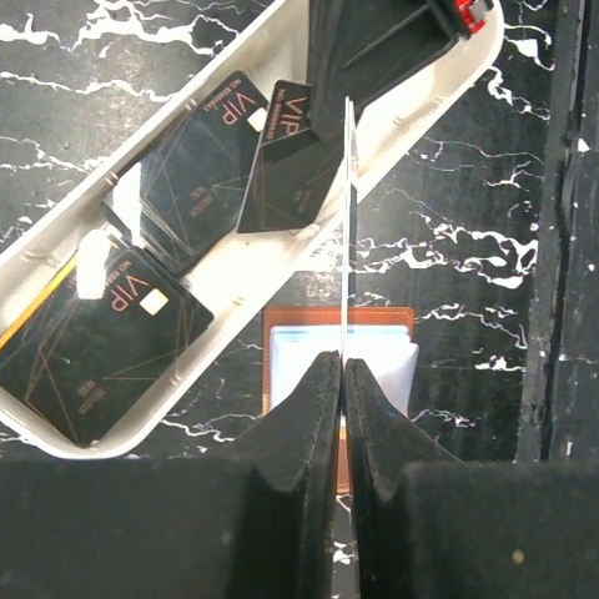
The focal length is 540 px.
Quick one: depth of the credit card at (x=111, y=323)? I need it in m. 0.259 meters.
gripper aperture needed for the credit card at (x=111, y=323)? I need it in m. 0.086 meters.
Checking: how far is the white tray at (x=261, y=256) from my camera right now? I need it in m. 0.350 meters.
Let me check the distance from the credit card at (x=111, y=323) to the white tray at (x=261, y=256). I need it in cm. 11.5 centimeters.
